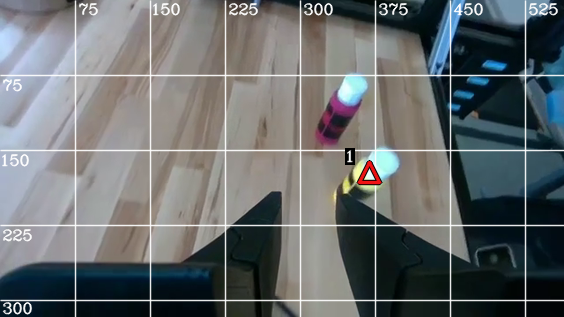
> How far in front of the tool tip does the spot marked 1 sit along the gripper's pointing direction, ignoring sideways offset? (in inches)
5.9 inches in the pointing direction.
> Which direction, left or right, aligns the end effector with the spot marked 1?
Right, that's it.
